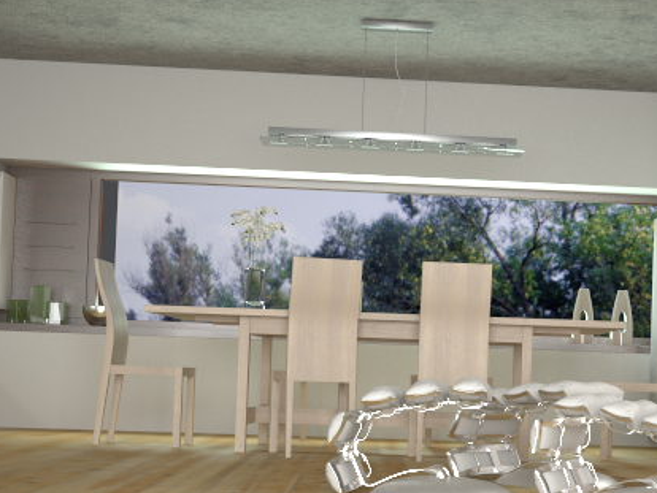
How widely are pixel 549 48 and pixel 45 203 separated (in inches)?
147

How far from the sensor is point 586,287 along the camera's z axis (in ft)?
32.6

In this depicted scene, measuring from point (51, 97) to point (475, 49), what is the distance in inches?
116

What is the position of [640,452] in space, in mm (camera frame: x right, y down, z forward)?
(1938, 1285, 8573)

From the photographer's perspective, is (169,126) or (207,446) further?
(169,126)

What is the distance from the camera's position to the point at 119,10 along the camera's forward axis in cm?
827

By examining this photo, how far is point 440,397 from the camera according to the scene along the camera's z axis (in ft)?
16.2

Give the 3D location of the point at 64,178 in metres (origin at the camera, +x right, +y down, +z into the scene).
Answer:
(-1.81, -0.46, 10.07)

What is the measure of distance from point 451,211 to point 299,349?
10.1ft

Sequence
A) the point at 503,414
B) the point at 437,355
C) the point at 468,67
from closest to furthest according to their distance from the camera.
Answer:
1. the point at 503,414
2. the point at 437,355
3. the point at 468,67

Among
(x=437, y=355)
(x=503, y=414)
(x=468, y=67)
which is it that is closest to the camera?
(x=503, y=414)

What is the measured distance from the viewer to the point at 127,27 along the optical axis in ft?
28.5

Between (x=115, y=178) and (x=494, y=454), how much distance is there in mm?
4808

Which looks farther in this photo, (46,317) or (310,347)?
(46,317)

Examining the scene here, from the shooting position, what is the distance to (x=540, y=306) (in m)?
9.95

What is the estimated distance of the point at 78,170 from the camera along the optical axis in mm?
10108

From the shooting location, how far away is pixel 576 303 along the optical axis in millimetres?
9621

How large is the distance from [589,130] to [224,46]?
254cm

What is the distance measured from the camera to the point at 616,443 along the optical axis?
30.9ft

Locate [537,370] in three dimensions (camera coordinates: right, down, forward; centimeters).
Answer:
(142, 84, 947)

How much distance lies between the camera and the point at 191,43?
29.5 ft

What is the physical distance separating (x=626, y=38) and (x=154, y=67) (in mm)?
3291
